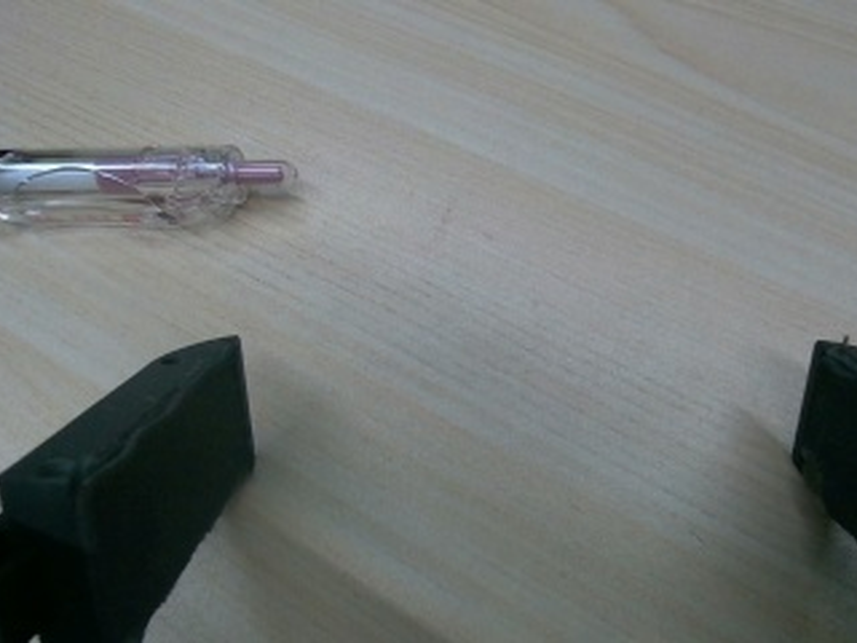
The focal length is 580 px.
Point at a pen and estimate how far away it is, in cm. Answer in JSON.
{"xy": [105, 183], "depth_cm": 11.4}
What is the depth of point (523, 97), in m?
0.14
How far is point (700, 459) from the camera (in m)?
0.10
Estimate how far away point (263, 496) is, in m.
0.09
